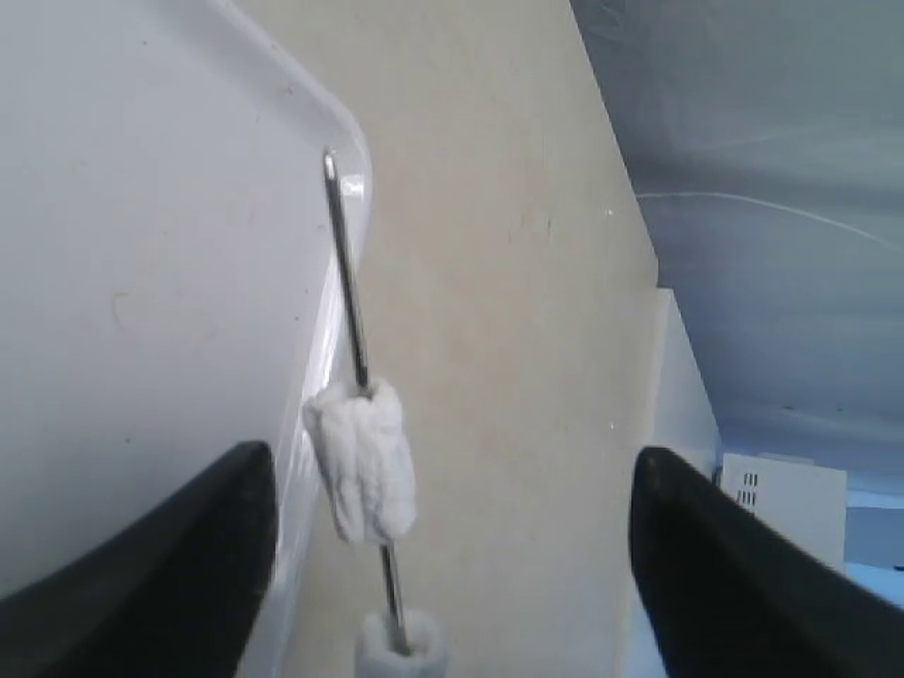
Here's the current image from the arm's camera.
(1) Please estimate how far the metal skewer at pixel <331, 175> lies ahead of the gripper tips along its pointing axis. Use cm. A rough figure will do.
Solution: Estimated 18 centimetres.
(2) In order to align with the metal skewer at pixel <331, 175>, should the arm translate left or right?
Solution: The metal skewer at pixel <331, 175>? left.
